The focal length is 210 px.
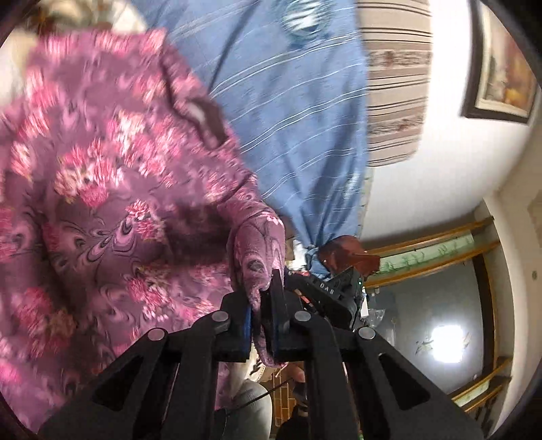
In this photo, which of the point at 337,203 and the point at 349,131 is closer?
the point at 349,131

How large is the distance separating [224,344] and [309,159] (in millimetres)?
591

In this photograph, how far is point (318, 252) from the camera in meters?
1.005

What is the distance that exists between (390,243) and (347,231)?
41.50 inches

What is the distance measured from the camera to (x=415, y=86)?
0.437m

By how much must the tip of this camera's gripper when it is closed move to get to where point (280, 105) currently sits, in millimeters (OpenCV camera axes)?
(42, -302, 290)

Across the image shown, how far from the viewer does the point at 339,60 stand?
13.99 inches

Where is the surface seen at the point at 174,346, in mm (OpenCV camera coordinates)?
(-32, 46, 63)

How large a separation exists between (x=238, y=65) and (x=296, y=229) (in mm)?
636

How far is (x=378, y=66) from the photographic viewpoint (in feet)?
1.355

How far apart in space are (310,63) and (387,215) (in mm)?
1403

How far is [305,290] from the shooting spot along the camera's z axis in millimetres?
292

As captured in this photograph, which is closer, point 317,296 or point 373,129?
point 317,296

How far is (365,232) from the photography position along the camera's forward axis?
5.471ft

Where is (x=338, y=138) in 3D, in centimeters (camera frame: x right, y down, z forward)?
(21.9, -24.3, 53.5)

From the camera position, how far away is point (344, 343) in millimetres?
65

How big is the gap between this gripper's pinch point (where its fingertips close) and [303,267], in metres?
0.800

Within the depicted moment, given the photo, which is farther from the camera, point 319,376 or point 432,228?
point 432,228

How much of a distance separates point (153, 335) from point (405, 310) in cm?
187.3

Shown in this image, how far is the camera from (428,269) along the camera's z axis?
1322 mm

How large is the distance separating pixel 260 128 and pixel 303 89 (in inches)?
5.45

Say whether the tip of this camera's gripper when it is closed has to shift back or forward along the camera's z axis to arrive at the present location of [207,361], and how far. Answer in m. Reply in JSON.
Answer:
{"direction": "back", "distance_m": 0.076}

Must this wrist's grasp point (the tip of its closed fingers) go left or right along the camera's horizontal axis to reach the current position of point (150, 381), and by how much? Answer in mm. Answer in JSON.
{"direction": "left", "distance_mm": 34}

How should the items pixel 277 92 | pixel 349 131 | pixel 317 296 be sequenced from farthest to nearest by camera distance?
pixel 349 131, pixel 277 92, pixel 317 296

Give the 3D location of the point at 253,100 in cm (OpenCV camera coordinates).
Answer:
(-1.9, -26.1, 38.9)

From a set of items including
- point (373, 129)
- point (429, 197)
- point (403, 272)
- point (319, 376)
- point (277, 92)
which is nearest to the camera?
point (319, 376)

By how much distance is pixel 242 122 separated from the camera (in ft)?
1.382
